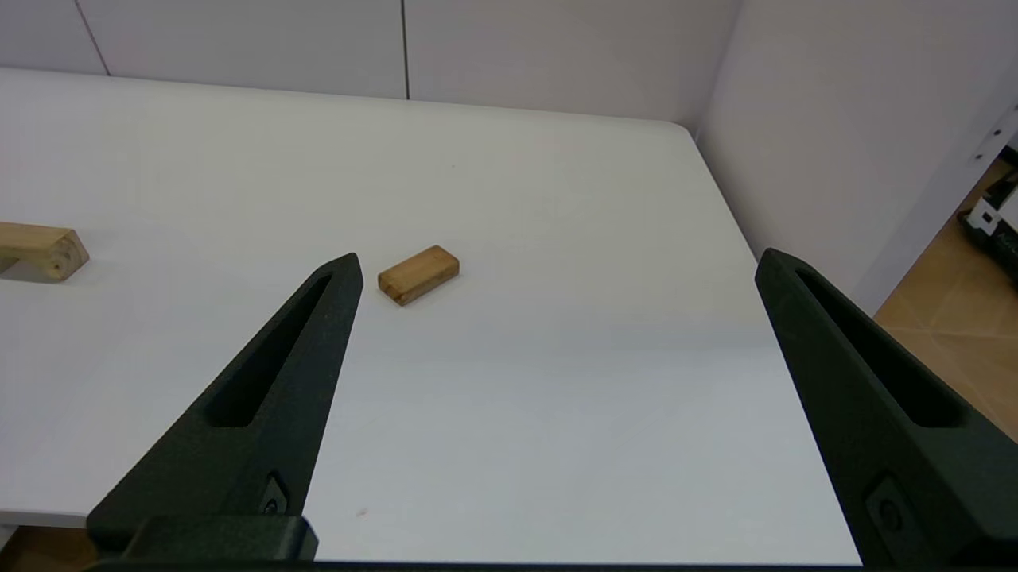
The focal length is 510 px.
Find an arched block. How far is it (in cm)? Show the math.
Location: (42, 250)
Edge pixels: (41, 270), (46, 227)
Span in the image = √((46 - 41)² + (270 - 227)²) = 43 px
Real span ≈ 3.2 cm
Depth = focal length × real span / span in the image = 510 × 3.2 / 43 = 38.0 cm
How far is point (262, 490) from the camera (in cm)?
7.4
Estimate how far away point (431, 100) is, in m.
0.680
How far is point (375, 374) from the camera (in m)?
0.332
